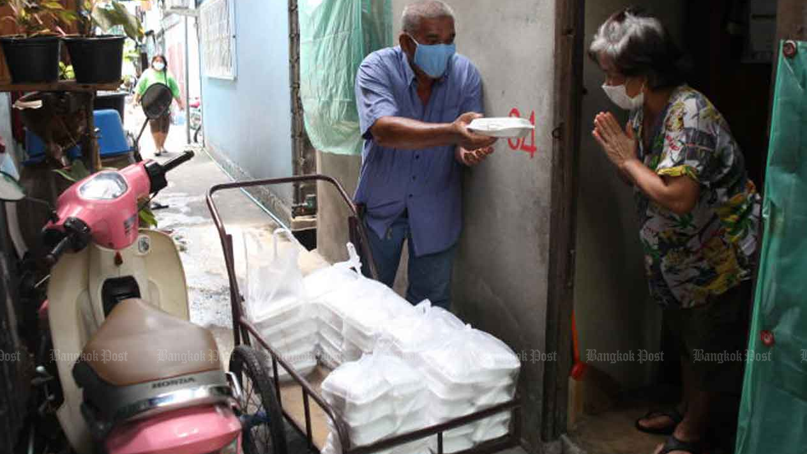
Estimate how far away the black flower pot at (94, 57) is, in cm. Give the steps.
Endpoints: (63, 43), (124, 43)
Actual size ≈ 33.3 cm
Apparent size = 124 − 63 = 61 px
Focal length ≈ 690 px
Distance from the camera = focal length × actual size ÷ apparent size = 690 × 33.3 ÷ 61 = 376.7 cm
